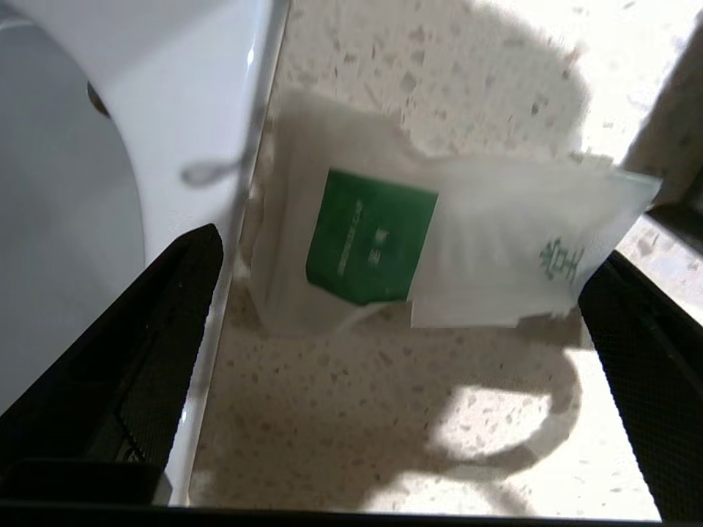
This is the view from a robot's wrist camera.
Q: Is point (x=162, y=55) nearer the camera than point (x=214, y=435) is? Yes or no?
A: no
Q: From the camera, how far is point (x=302, y=447) (metres)?
A: around 0.171 metres
Q: Is it point (x=646, y=334) or point (x=398, y=440) that's farther from the camera?
A: point (x=398, y=440)
Q: What's the depth to point (x=312, y=26) (metres)?
A: around 0.123 metres
Q: I need the actual distance from point (x=662, y=193) to point (x=162, y=55), not the on-screen one. Use metres.
A: around 0.359 metres
Q: What is the distance between point (x=398, y=440) and point (x=646, y=334), measured point to point (metres)?
A: around 0.094 metres
Q: From where this photo was taken, how far away is point (x=662, y=193) (metres)?
A: around 0.121 metres
